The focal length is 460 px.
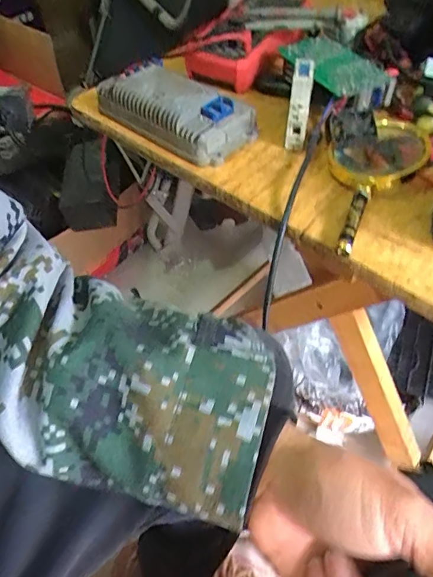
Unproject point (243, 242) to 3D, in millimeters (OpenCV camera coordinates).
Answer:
(67, -115, 1144)

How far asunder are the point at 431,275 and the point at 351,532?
0.221 meters

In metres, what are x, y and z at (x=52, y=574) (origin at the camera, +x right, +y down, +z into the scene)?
(-0.112, 0.196, 0.315)

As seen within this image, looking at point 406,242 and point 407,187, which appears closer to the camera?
point 406,242

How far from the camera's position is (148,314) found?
0.321 meters

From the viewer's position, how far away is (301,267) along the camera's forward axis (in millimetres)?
801

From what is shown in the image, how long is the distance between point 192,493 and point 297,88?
360 millimetres

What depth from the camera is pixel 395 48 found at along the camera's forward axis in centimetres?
51.5

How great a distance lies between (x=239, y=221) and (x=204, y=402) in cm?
92.7

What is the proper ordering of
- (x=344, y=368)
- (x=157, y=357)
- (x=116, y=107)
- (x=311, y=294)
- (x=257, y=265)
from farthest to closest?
(x=257, y=265)
(x=344, y=368)
(x=311, y=294)
(x=116, y=107)
(x=157, y=357)

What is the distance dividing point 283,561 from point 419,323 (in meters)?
0.616

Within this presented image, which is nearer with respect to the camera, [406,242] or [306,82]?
[406,242]

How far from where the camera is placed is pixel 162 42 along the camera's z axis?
30.15 inches

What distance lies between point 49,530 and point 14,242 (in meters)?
0.201

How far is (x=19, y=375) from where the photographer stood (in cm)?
28.0

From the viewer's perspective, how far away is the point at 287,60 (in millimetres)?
496

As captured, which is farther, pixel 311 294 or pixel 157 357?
pixel 311 294

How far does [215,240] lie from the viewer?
3.961 ft

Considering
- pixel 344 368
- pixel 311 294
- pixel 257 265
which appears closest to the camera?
pixel 311 294

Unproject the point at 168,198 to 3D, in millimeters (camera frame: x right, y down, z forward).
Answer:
(-94, -176, 907)

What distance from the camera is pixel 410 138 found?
439 mm

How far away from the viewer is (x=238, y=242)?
115.8 centimetres

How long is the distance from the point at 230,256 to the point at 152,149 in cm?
73.3
